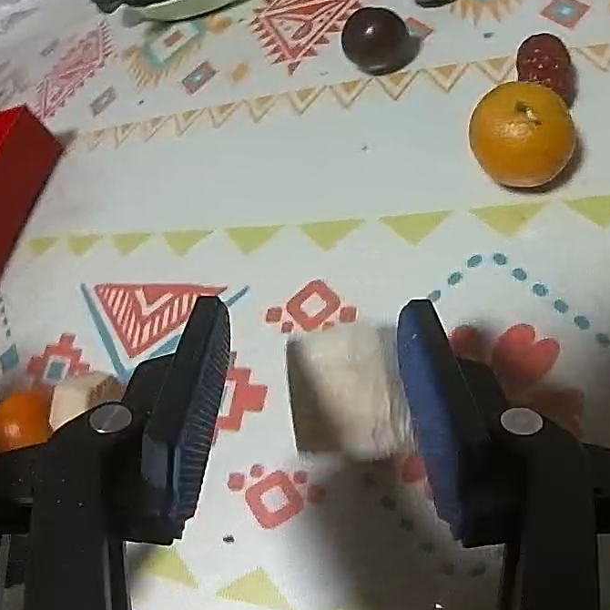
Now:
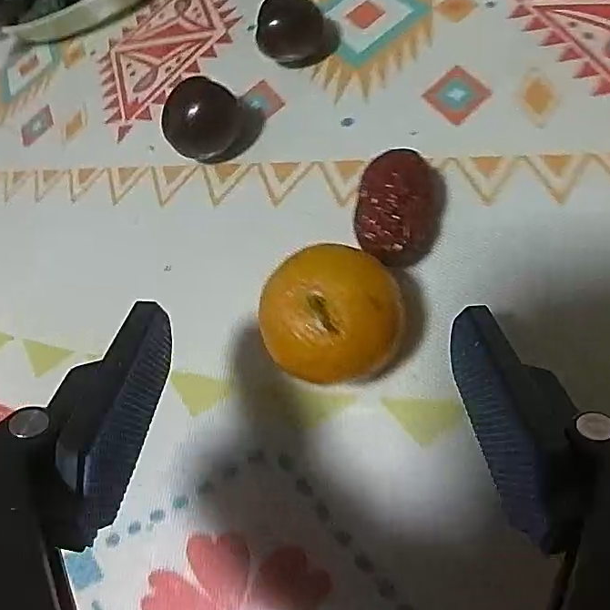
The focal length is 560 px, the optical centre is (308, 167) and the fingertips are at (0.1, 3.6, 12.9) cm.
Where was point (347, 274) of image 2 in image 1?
[537, 93]
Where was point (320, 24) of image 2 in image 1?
out of view
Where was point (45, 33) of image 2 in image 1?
[187, 10]
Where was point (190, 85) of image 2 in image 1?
[363, 14]
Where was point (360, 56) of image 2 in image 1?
out of view
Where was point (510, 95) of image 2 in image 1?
[603, 7]
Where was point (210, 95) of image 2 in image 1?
[383, 17]
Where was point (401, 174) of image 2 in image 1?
[545, 48]
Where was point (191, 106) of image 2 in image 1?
[367, 28]
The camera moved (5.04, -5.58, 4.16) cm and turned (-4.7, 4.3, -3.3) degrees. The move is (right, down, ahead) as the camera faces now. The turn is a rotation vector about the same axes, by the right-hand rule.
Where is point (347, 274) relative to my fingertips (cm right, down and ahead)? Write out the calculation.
Same point in image 1: (537, 93)
Lens distortion: large, but it mostly cancels out here
Without the rotation = (537, 93) rotated by (4.7, -4.3, 3.3) degrees = (497, 60)
Shift in y = 60 - 274 = -214 px
Pixels from centre = 60 - 167 = -107 px
Depth = (focal length * move down - pixels from centre * move ahead) / shift = (560 * (-5.58) - (-107) * 4.16) / (-214) = (-3124.8 - (-445.12)) / (-214) = -2679.68 / (-214) = 12.5 cm
Right of the camera = (x - centre x) * depth / focal length = (347 - 308) * 12.5 / 560 = 0.9 cm
Down from the camera = (y - centre y) * depth / focal length = (274 - 167) * 12.5 / 560 = 2.4 cm
From the fingertips = (right, down, depth) - fingertips = (0.9, 2.4, 12.5) - (0.1, 3.6, 12.9) = (0.8, -1.2, -0.4) cm
Between the fingers? maybe
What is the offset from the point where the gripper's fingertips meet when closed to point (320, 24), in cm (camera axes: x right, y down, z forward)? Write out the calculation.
Same point in image 1: out of view, so can't triangulate
Depth ≈ 19.6 cm
Right of the camera = (x - centre x) * depth / focal length = (320 - 308) * 19.6 / 560 = 0.4 cm
Down from the camera = (y - centre y) * depth / focal length = (24 - 167) * 19.6 / 560 = -5.0 cm
From the fingertips = (right, down, depth) - fingertips = (0.4, -5.0, 19.6) - (0.1, 3.6, 12.9) = (0.3, -8.6, 6.7) cm
Between the fingers? no
